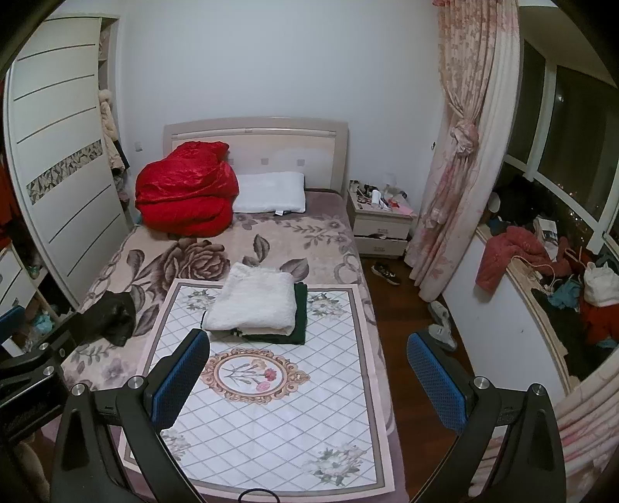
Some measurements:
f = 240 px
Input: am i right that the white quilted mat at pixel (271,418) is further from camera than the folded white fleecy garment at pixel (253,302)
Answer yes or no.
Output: no
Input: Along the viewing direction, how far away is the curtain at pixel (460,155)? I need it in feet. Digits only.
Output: 3.3
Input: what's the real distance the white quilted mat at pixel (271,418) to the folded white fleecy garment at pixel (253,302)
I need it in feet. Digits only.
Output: 1.2
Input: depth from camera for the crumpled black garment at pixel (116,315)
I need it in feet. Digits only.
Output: 2.3
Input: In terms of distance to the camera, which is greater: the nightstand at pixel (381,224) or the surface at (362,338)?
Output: nightstand at pixel (381,224)
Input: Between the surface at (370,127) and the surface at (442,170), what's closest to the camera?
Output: surface at (442,170)
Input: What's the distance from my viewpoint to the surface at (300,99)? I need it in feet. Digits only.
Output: 4.4
